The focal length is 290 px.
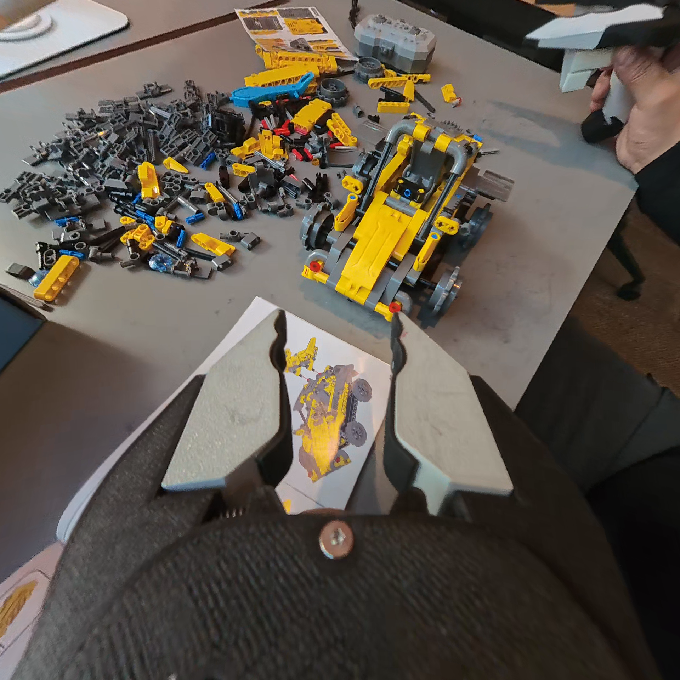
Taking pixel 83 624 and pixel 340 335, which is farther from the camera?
pixel 340 335

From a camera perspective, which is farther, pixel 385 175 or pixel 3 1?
pixel 3 1

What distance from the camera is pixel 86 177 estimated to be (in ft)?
0.840

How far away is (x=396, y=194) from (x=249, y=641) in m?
0.230

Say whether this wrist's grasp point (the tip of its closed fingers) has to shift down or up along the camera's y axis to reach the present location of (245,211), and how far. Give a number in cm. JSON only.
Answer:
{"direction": "up", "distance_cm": 10.0}

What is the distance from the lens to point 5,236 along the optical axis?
228 mm

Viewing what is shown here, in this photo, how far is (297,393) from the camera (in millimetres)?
195

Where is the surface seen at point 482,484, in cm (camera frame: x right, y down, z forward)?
(3.1, 3.1, 6.2)

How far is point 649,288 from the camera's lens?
3.863 ft

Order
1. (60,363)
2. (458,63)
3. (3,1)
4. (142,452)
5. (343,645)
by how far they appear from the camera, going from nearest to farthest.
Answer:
(343,645)
(142,452)
(60,363)
(3,1)
(458,63)

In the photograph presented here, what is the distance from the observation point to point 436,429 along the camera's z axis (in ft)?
0.244

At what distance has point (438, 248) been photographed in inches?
8.89

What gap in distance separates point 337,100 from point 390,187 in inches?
7.87

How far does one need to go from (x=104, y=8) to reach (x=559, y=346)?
29.64 inches

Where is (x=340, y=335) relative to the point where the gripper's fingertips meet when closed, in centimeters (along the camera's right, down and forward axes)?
(0.0, 1.1, 6.5)

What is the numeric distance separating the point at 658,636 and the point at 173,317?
0.380 meters

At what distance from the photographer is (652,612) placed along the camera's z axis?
0.185 m

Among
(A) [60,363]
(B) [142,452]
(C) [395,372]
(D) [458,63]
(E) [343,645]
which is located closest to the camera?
(E) [343,645]

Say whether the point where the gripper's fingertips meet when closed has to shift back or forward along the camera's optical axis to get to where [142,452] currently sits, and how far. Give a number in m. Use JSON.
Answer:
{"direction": "back", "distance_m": 0.084}

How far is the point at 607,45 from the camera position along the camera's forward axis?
0.855 ft

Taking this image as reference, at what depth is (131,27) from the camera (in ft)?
1.262

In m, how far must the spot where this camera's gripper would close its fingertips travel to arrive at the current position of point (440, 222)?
0.102

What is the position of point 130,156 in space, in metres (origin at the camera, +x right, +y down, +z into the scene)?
(-0.197, -0.173, 0.269)

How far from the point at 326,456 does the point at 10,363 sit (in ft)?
0.708

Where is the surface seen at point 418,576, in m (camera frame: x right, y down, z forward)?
(0.013, 0.038, 0.045)

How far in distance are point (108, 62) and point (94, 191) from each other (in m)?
0.238

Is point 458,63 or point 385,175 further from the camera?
point 458,63
